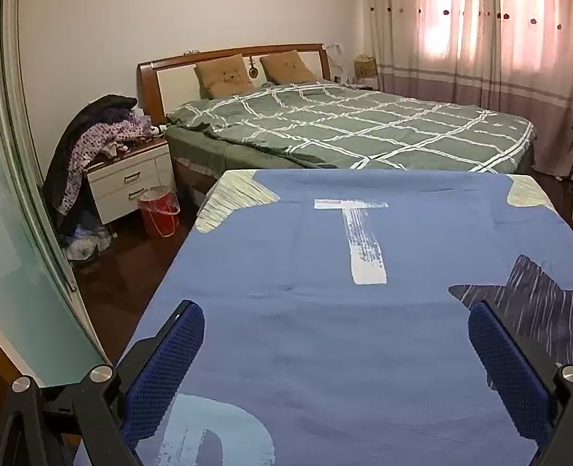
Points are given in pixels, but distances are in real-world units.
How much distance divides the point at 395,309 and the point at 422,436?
0.479 ft

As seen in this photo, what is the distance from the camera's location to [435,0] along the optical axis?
8.008ft

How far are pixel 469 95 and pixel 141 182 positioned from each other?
2997 millimetres

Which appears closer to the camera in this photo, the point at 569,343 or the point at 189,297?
the point at 569,343

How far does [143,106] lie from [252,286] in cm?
223.8

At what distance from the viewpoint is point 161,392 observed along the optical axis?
0.268 feet

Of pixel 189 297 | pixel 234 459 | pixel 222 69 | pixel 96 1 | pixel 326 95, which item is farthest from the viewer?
pixel 326 95

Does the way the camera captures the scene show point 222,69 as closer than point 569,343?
No

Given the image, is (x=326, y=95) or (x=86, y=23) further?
(x=326, y=95)

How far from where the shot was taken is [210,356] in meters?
0.295

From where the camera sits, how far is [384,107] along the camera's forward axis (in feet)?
6.864

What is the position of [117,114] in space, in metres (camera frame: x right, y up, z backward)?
(-1.095, 0.719, -1.778)

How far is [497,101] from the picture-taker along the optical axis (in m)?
2.451

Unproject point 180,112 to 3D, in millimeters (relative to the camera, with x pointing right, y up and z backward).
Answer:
(-780, 840, -2140)

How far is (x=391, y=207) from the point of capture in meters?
0.505

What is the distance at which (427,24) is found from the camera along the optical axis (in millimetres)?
2640

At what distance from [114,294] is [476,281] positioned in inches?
66.20

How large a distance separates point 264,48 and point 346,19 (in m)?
1.229

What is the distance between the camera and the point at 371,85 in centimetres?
337.4

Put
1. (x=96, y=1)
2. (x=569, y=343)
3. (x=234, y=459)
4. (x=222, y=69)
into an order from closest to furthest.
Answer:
(x=234, y=459), (x=569, y=343), (x=96, y=1), (x=222, y=69)

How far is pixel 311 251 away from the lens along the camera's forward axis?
1.408ft

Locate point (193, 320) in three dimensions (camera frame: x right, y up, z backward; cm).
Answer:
(-3.3, -3.1, -11.0)

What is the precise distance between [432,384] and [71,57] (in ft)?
8.229
